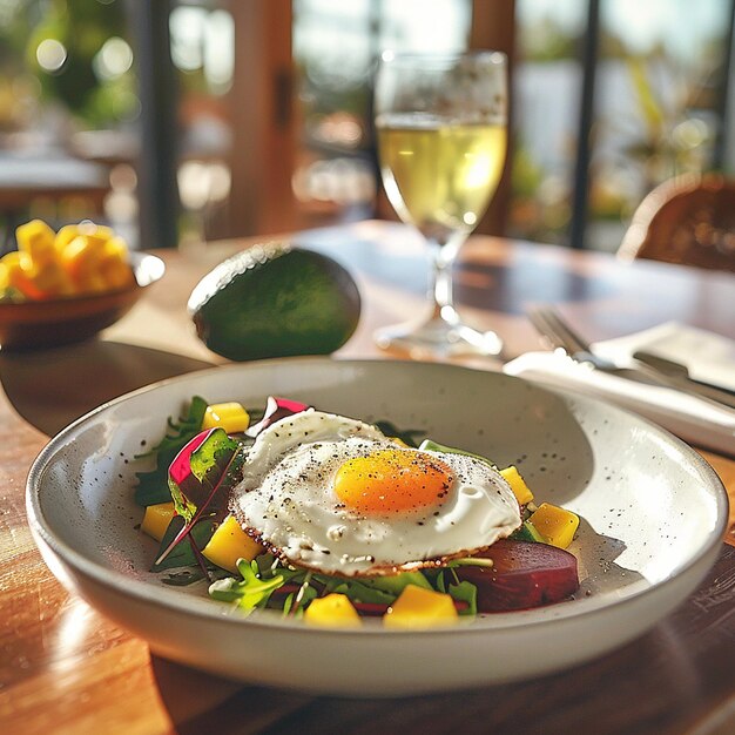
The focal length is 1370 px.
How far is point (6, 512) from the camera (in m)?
0.551
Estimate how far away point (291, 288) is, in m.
0.701
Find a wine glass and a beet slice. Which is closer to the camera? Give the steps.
Wine glass: at (440, 175), depth ≈ 78.0 cm
Beet slice: at (521, 577), depth ≈ 45.8 cm
Comparison: 45.8 < 78.0
Closer: beet slice
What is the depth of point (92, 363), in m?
0.734
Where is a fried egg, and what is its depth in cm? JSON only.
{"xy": [366, 498], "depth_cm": 49.1}
